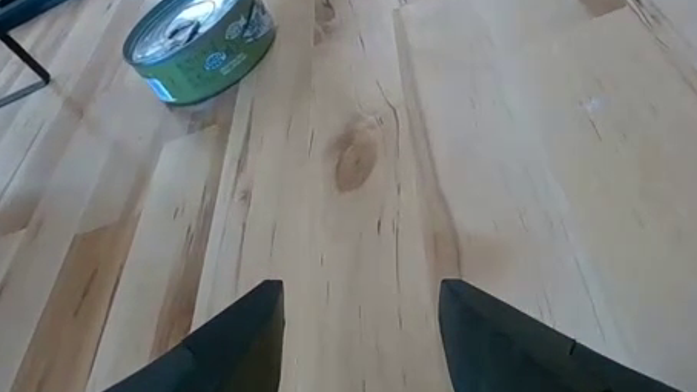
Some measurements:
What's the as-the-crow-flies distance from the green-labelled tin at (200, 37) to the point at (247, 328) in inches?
8.4
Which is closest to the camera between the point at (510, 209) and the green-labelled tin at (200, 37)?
point at (510, 209)
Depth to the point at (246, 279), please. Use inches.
7.1
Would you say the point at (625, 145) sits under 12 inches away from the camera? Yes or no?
Yes
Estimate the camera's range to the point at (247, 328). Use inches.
3.0
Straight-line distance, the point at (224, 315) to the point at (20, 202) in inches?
10.9
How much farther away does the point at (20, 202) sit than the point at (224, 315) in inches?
8.3
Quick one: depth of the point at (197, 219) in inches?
8.4
